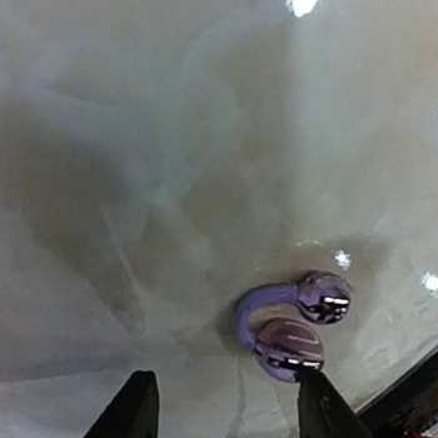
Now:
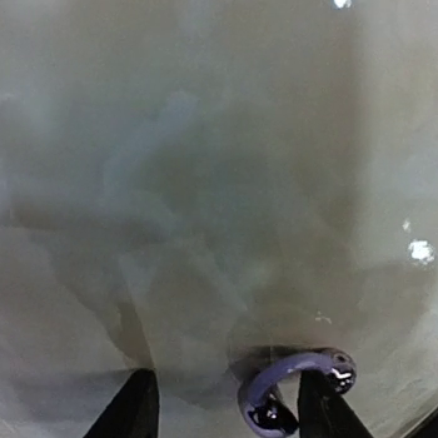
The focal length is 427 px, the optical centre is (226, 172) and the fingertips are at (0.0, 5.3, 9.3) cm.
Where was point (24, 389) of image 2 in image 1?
[4, 315]
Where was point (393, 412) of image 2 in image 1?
[350, 384]
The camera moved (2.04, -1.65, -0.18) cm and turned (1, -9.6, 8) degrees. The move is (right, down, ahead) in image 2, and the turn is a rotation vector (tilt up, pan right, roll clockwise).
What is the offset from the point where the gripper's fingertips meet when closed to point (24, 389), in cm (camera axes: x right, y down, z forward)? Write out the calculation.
In image 1: (4, 315)
Lens distortion: too large to triangulate
Estimated depth ≈ 8.8 cm
Right of the camera ≈ -5.0 cm
Down from the camera ≈ 5.3 cm
Offset = (right, down, depth) - fingertips = (-5.0, 5.3, 8.8) - (0.0, 5.3, 9.3) = (-5.0, 0.0, -0.5) cm
Is that point where the fingertips would close? no
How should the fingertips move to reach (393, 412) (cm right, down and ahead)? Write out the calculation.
In image 1: (350, 384)
Lens distortion: too large to triangulate
Estimated depth ≈ 13.9 cm
Right of the camera ≈ 6.5 cm
Down from the camera ≈ 9.3 cm
Offset = (right, down, depth) - fingertips = (6.5, 9.3, 13.9) - (0.0, 5.3, 9.3) = (6.5, 4.0, 4.6) cm
Is that point where the fingertips would close? no
